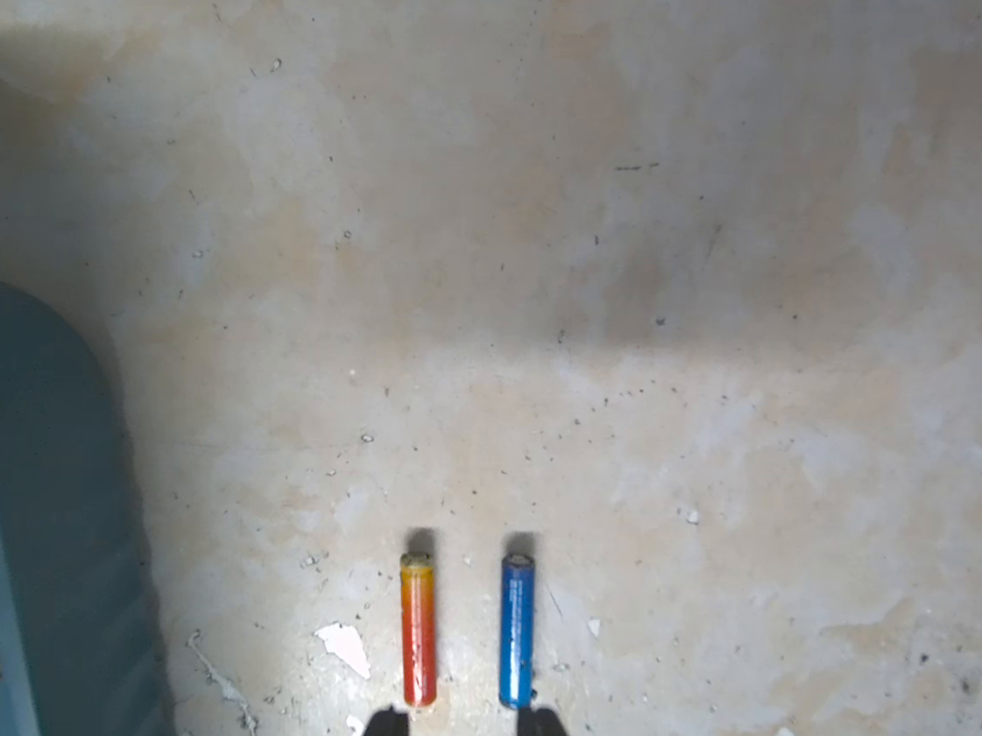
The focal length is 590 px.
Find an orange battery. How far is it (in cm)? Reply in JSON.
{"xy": [415, 563], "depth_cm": 17.3}
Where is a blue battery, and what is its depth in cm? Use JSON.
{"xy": [515, 567], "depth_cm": 17.3}
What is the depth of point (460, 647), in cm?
18.4
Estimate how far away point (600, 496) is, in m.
0.177
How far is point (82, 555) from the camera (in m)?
0.142
